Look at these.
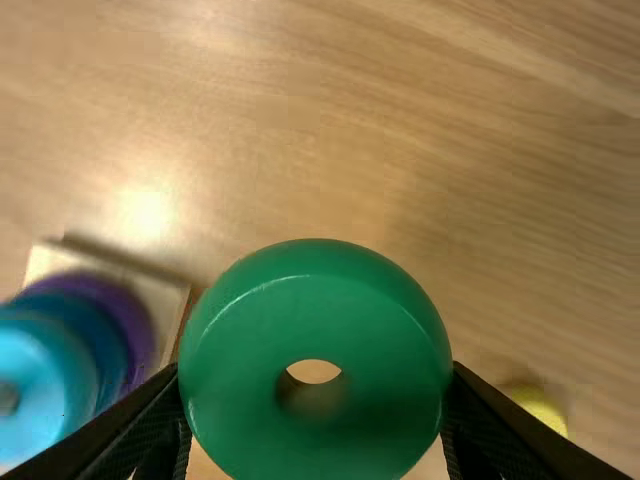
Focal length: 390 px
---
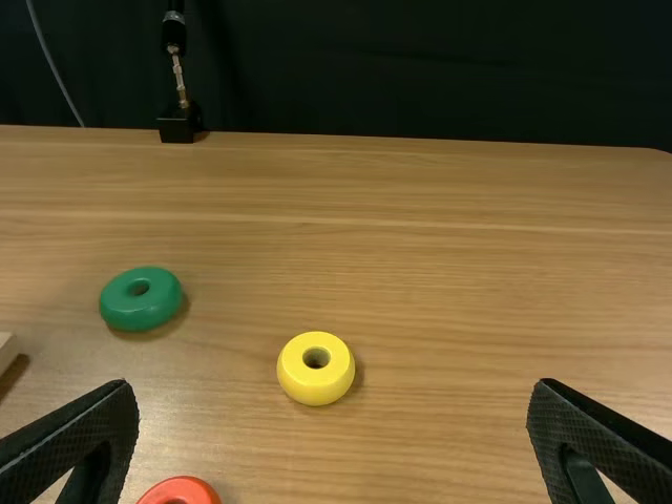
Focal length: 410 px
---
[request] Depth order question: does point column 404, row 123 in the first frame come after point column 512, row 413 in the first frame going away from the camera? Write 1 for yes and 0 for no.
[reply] 1
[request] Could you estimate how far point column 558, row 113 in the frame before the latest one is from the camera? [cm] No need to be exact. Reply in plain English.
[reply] The estimated depth of point column 558, row 113 in the frame before the latest one from the camera is 21 cm.
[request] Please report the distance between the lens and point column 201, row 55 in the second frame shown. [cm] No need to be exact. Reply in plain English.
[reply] The camera sees point column 201, row 55 in the second frame shown at a depth of 65 cm.
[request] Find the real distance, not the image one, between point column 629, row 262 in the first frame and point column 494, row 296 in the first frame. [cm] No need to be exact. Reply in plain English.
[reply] In the real scene, point column 629, row 262 in the first frame and point column 494, row 296 in the first frame are separated by 8 cm, point to point.
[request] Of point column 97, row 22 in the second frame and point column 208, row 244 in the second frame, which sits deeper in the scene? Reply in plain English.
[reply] Of point column 97, row 22 in the second frame and point column 208, row 244 in the second frame, the more remote from the camera is point column 97, row 22 in the second frame.
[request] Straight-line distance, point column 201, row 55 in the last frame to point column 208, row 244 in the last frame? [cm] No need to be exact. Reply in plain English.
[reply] The vector from point column 201, row 55 in the last frame to point column 208, row 244 in the last frame has a length of 42 cm.
